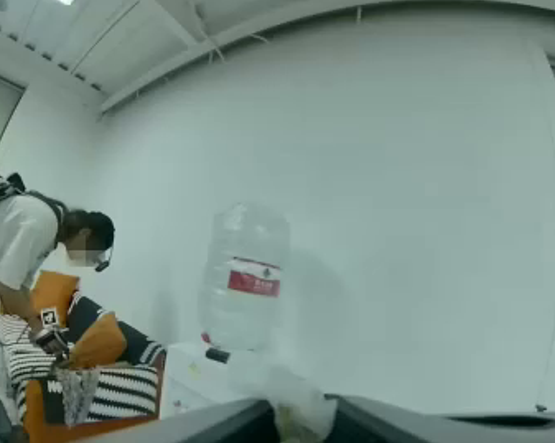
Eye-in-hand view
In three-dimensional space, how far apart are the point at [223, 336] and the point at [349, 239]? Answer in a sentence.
As the crow flies, the point at [223, 336] to the point at [349, 239] is 55.3 cm.
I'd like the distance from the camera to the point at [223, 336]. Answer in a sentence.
The point at [223, 336] is at a depth of 69.7 cm.
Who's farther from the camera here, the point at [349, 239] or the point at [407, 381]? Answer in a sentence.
Ranking the point at [349, 239] and the point at [407, 381] by depth, the farther comes out as the point at [349, 239].
